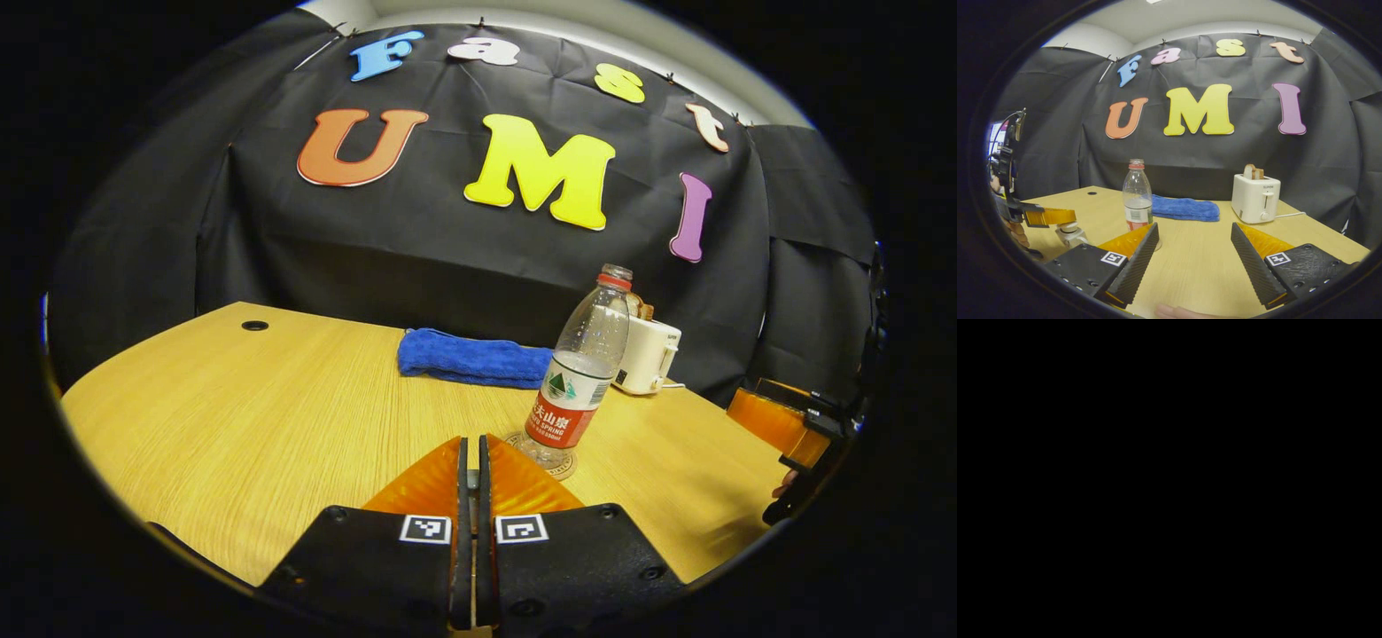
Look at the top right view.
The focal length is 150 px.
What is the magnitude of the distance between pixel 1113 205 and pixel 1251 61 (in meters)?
1.124

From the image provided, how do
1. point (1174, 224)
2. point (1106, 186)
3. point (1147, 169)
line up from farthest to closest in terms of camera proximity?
point (1106, 186), point (1147, 169), point (1174, 224)

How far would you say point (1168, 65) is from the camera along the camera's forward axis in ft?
2.594

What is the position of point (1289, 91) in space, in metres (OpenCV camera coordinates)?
(0.526, -0.369, 0.401)

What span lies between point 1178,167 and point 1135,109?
52.6 centimetres

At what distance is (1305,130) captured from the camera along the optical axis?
0.385 metres

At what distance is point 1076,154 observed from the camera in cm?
106.4

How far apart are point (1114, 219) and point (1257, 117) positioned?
0.738 m

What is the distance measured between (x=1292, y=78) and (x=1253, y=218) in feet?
2.588

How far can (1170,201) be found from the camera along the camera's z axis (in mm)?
589

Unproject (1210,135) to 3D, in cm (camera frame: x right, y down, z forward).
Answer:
(18.7, -12.6, 63.2)

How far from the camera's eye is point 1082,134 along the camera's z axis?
1.089 m

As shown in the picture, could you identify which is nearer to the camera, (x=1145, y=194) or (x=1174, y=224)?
(x=1145, y=194)

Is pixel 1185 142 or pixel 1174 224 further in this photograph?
pixel 1185 142

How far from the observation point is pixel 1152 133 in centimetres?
77.9

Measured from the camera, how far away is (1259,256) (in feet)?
0.196

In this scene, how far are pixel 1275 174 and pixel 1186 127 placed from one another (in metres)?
0.500

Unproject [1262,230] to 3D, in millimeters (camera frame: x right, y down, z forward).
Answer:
(261, 240, 303)

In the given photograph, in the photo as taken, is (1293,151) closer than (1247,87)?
Yes

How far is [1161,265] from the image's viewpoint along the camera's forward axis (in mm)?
208

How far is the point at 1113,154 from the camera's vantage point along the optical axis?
89.1 cm

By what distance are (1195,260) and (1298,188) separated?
572mm

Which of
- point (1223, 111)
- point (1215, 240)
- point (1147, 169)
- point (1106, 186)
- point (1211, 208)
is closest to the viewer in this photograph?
point (1215, 240)
